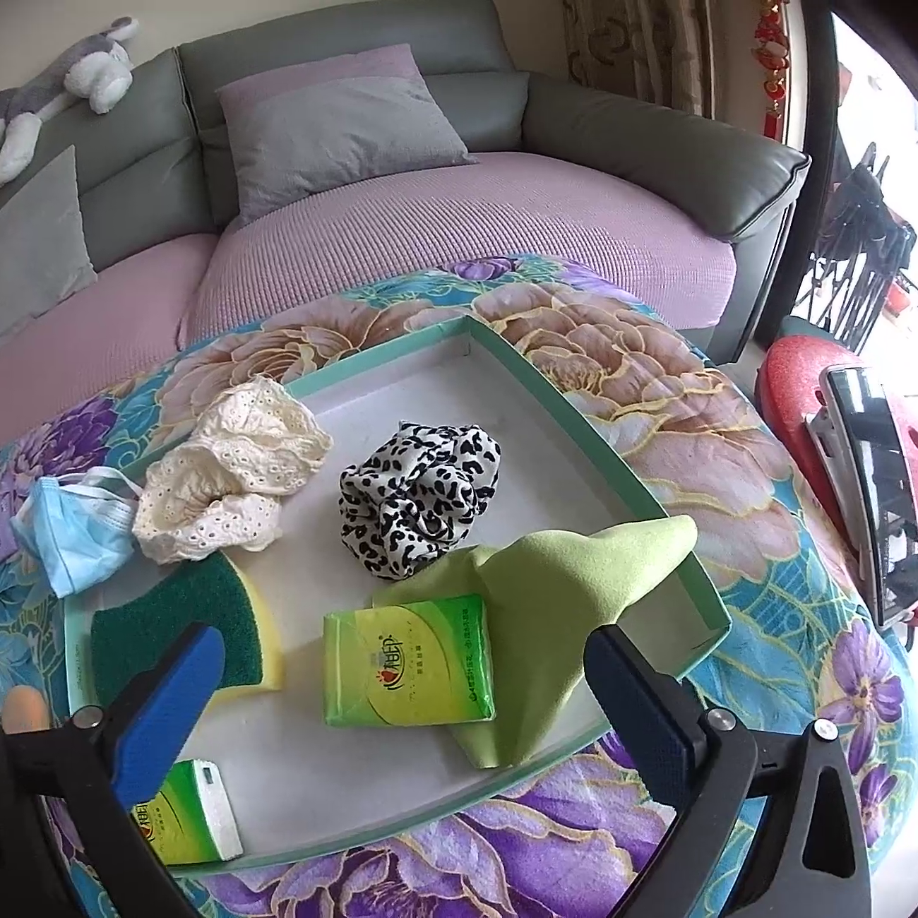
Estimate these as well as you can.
Project the centers of the blue face mask @ (71, 537) and the leopard scrunchie @ (421, 503) onto the image's horizontal axis. Which end of the resulting interval, right or left, comes from the blue face mask @ (71, 537)? Answer in JSON.

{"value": "left"}

A pointer held at the green tissue pack @ (409, 659) should indicate the blue face mask @ (71, 537). Which way in the image does it aim horizontally, right or left? Answer in JSON.

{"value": "left"}

